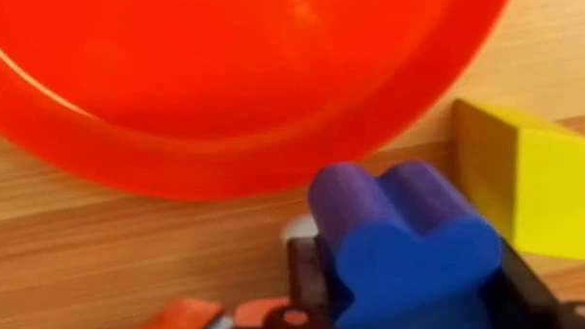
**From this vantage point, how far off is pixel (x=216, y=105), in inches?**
The depth is 8.7 in.

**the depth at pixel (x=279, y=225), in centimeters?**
Around 23.9 cm.

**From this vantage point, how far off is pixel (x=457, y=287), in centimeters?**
About 15.3 cm.

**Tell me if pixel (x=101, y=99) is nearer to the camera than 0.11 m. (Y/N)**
N

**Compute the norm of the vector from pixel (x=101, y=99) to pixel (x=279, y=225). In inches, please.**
Looks like 2.8 in.

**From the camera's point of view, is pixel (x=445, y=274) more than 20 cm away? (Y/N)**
N

